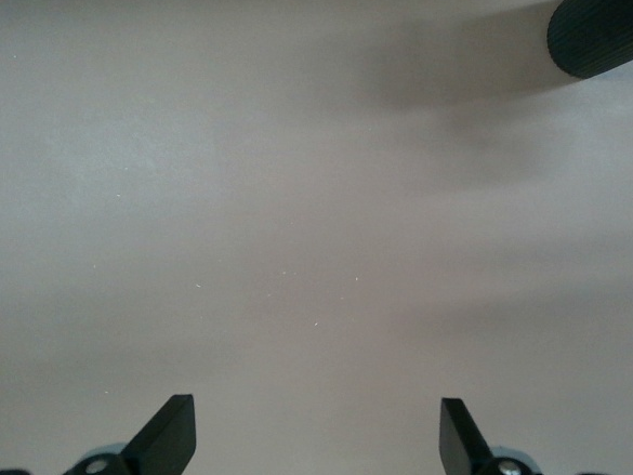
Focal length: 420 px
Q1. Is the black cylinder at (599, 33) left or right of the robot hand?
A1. right

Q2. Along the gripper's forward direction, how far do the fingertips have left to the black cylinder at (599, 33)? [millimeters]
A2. 260mm

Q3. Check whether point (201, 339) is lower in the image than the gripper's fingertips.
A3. no

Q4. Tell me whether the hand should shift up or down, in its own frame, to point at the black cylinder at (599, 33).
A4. up

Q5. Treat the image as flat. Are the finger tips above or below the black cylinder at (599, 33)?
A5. below

